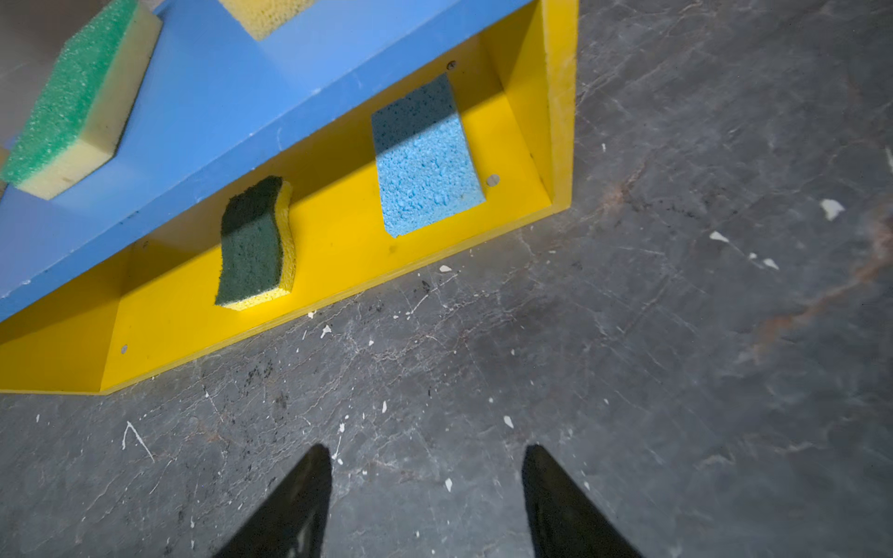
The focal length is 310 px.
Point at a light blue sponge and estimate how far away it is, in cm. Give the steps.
Location: (429, 184)
Endpoints: (377, 169), (466, 141)
Apparent size = √((466 − 377)² + (169 − 141)²) = 93 px
Actual size ≈ 7.5 cm
Distance from the camera = focal length × actual size ÷ apparent size = 310 × 7.5 ÷ 93 = 25.0 cm
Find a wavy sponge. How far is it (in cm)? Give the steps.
Location: (256, 233)
Endpoints: (253, 305), (263, 179)
Apparent size = √((263 − 253)² + (305 − 179)²) = 126 px
Actual size ≈ 11.3 cm
Distance from the camera = focal length × actual size ÷ apparent size = 310 × 11.3 ÷ 126 = 27.8 cm
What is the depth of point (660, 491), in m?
0.152
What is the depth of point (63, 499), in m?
0.322
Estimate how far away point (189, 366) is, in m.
0.310
